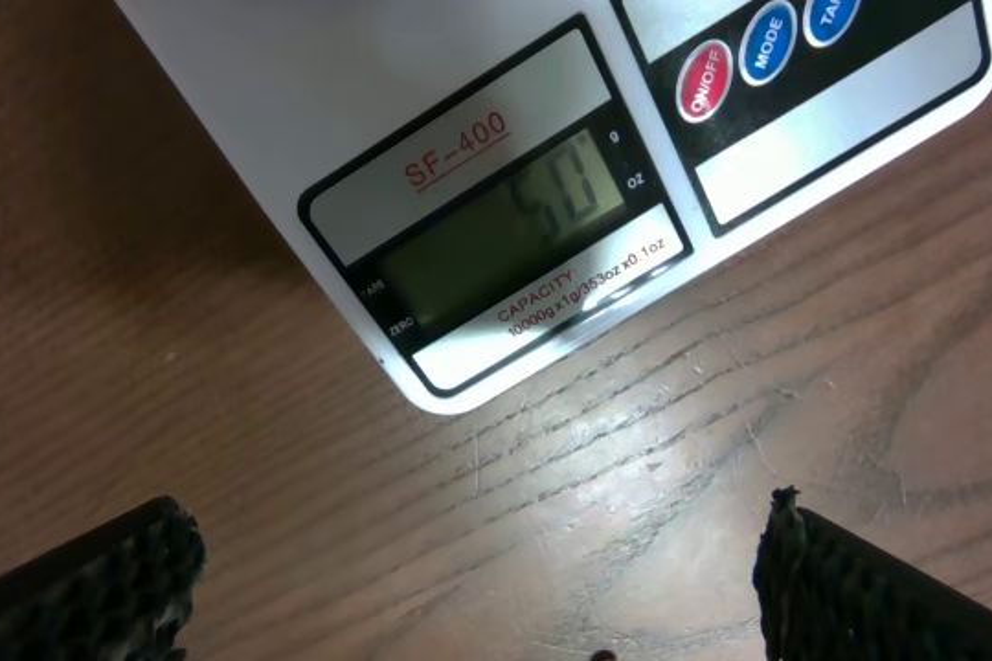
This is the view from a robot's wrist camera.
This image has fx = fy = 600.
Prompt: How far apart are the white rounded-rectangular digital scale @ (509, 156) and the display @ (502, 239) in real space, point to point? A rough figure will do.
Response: 17 mm.

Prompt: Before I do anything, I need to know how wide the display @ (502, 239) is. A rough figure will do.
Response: 21 mm.

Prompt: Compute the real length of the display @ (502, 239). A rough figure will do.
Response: 51 mm.

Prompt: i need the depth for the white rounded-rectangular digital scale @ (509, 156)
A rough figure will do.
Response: 123 mm.

